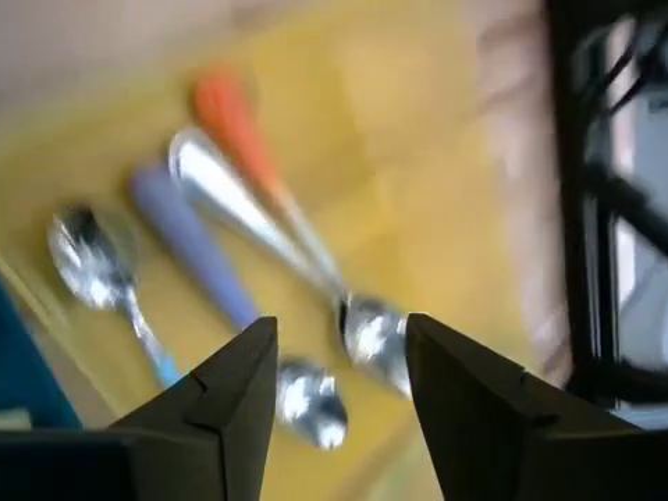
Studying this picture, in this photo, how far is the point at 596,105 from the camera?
0.398 metres

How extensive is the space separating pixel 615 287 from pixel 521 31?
29.4 centimetres

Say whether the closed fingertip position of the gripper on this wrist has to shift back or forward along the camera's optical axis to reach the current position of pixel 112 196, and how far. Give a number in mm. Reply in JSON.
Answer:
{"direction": "forward", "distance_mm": 56}

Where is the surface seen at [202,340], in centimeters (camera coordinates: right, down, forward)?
(-5.9, 4.0, 19.8)

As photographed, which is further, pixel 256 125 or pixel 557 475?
pixel 256 125

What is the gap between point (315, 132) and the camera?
22.6 cm

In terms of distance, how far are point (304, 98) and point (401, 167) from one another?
8.0 cm

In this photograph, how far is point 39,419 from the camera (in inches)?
6.03

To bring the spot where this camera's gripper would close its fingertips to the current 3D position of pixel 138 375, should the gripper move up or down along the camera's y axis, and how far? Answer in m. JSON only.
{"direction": "down", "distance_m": 0.031}

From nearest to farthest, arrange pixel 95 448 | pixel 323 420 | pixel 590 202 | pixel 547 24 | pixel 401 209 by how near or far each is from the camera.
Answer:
pixel 95 448 → pixel 323 420 → pixel 401 209 → pixel 547 24 → pixel 590 202

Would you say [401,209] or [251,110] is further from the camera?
[401,209]

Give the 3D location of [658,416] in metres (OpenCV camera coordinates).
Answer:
(0.318, 0.164, 0.462)

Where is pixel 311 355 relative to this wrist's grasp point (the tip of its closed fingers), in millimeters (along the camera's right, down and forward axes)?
(-15, 36, 132)

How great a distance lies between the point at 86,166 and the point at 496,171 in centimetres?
27.9

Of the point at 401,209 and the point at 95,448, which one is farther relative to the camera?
the point at 401,209

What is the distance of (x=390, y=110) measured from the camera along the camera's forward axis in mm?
259

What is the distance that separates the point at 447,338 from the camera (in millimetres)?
93

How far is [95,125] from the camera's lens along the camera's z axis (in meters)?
0.158

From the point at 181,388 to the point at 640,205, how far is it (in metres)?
0.436

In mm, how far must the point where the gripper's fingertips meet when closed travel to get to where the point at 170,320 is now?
106

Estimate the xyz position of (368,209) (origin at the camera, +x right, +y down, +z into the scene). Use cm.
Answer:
(1.9, -2.3, 25.8)

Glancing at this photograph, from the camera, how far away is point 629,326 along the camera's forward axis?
0.537m

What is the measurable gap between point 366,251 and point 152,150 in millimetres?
132

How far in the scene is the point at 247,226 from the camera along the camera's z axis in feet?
0.670

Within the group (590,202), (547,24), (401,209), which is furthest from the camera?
(590,202)

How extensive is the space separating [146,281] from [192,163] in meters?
0.052

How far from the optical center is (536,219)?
0.394m
